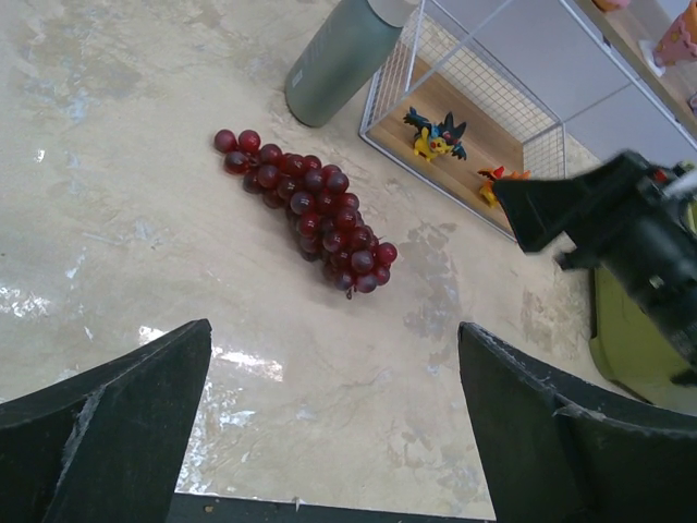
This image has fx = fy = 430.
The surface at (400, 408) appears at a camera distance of 42.4 cm.
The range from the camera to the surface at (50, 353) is 27.6 cm.
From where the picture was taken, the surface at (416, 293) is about 48.3 cm away.
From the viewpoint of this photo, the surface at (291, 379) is 36.7 cm away.
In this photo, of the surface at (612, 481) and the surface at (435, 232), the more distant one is the surface at (435, 232).
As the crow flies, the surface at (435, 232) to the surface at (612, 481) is 47.8 cm.
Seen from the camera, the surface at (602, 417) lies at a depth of 7.1 cm.
